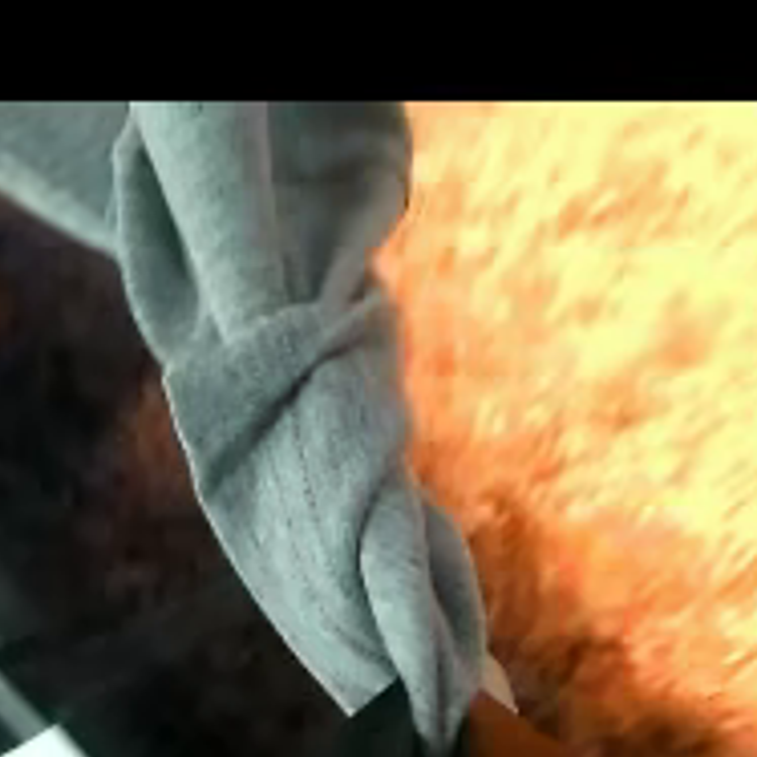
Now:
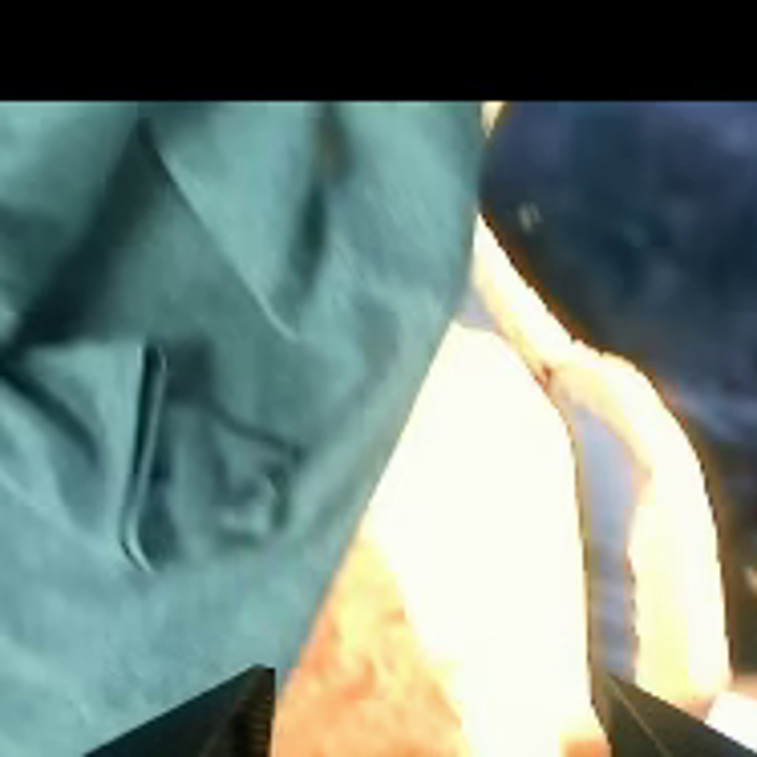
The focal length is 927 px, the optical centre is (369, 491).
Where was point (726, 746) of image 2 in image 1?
on the gripper
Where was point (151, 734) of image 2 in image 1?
on the gripper
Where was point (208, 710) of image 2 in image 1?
on the gripper
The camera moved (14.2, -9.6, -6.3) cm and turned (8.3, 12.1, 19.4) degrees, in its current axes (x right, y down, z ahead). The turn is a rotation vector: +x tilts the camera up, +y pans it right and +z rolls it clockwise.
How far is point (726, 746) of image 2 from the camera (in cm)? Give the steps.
Same point in image 1: it moves with the camera, so can't triangulate
Depth ~ 14.4 cm
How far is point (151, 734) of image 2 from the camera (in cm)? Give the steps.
Same point in image 1: it moves with the camera, so can't triangulate
Depth ~ 14.3 cm
